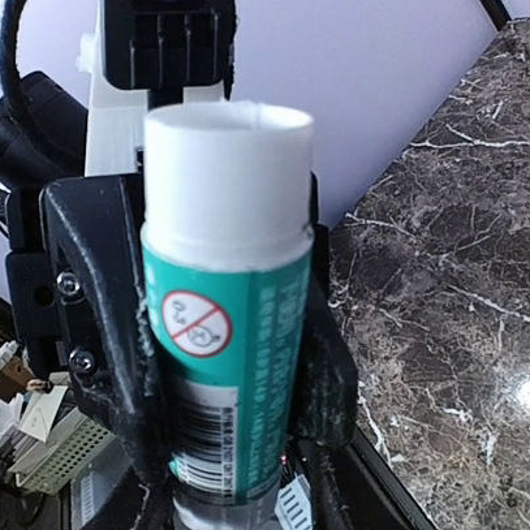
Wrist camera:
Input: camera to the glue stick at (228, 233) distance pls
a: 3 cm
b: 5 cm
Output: b
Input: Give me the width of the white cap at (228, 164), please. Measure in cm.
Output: 2 cm.
